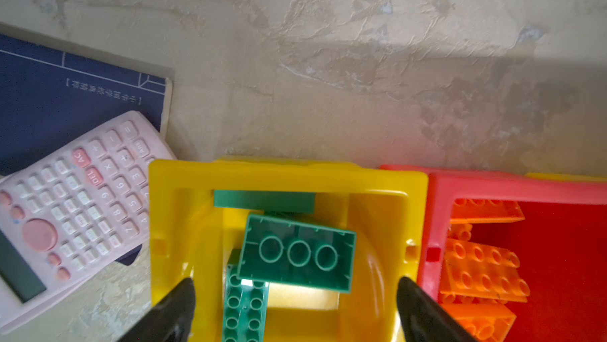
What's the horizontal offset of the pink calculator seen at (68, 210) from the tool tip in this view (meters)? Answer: Left 0.148 m
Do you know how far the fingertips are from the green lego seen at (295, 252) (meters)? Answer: 0.046 m
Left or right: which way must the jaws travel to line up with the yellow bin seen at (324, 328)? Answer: Right
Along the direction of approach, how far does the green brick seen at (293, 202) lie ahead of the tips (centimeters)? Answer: 5.6 cm
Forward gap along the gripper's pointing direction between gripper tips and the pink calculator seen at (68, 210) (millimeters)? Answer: 58 mm
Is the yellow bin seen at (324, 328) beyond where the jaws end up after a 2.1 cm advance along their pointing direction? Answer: Yes
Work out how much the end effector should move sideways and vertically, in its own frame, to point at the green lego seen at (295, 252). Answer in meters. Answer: Right 0.001 m; down 0.024 m
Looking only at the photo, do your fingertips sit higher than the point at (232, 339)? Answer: Yes
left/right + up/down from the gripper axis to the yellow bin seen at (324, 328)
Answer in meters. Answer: Right 0.026 m; down 0.123 m
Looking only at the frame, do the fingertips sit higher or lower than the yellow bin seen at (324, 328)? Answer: Higher
